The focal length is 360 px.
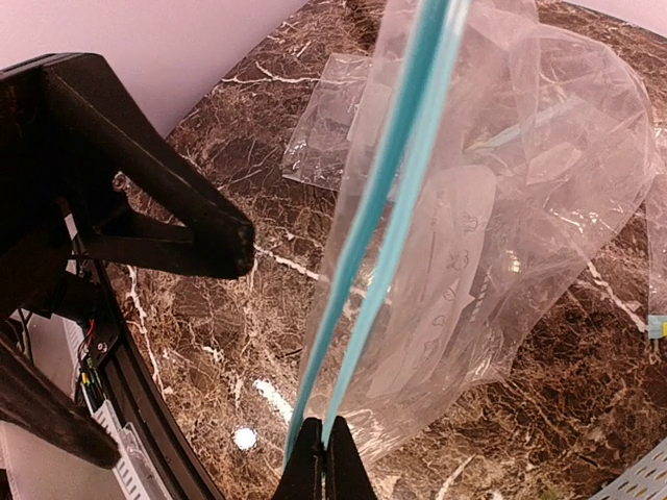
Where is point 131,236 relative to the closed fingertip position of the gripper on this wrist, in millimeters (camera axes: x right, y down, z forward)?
(-56, -56, 1)

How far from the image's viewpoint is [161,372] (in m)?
0.34

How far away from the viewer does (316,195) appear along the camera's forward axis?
0.35m

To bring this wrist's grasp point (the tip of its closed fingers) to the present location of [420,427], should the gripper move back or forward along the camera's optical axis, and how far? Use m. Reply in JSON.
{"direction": "forward", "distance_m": 0.132}

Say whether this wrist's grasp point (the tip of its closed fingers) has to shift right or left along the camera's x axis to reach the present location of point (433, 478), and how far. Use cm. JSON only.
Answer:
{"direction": "right", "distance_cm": 7.6}

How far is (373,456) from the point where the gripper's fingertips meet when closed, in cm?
17.2

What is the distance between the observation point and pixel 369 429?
0.24m

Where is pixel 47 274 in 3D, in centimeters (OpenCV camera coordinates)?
(-9.3, 0.8, 9.5)

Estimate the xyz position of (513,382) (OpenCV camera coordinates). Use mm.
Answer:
(131, 91, 212)

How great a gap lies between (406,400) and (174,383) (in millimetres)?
233

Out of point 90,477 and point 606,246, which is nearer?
point 606,246

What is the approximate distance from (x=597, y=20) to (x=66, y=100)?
538 millimetres

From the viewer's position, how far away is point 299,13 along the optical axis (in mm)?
564

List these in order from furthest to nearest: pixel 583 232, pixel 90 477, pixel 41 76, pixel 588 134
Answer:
pixel 90 477 → pixel 588 134 → pixel 583 232 → pixel 41 76

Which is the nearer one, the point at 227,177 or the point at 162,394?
the point at 162,394

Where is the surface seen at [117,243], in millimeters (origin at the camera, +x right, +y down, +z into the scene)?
(-64, -2, 98)

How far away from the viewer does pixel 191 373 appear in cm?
32.5

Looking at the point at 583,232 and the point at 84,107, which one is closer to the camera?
the point at 84,107

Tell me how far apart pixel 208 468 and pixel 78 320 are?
28.7cm

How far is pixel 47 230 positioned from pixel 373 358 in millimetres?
231

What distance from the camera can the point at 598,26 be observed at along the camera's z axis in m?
0.29

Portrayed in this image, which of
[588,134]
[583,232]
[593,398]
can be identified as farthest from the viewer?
[588,134]

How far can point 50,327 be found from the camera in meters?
0.49

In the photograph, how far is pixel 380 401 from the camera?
247mm

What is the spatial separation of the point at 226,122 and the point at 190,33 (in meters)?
0.21

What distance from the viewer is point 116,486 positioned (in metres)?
0.30

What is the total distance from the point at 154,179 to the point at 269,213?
29.8cm
